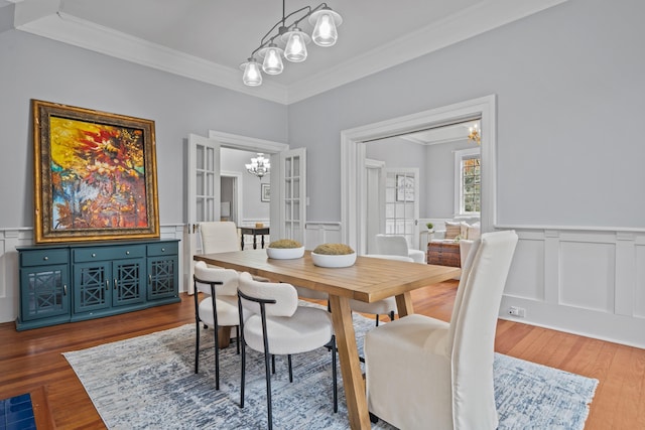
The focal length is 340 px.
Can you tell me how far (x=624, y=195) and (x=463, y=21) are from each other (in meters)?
2.19

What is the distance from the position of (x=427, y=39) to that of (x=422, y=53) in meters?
0.15

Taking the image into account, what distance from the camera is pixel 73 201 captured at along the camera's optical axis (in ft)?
11.7

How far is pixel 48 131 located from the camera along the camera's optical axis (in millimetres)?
3455

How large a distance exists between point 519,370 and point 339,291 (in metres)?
1.57

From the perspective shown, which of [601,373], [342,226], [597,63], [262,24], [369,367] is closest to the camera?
[369,367]

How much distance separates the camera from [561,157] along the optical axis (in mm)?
2943

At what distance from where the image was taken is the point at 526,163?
3131 mm

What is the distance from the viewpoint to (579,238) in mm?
2861

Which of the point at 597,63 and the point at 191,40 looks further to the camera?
the point at 191,40

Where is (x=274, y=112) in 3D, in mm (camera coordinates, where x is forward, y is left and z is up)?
(5418, 760, 1633)

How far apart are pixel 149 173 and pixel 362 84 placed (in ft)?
9.57

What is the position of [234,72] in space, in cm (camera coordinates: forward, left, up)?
(481, 124, 202)

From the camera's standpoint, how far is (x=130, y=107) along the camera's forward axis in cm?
404

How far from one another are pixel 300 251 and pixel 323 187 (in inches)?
104

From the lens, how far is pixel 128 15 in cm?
349

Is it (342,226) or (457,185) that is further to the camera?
(457,185)

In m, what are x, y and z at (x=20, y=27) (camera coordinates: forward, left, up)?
(3.33, 2.95, 1.83)

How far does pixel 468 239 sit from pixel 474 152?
7.37 feet

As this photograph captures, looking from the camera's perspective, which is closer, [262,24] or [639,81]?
[639,81]

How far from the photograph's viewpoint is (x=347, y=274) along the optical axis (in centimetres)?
187

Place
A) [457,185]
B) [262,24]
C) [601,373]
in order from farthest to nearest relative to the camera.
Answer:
[457,185], [262,24], [601,373]

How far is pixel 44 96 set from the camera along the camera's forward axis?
3.49 m
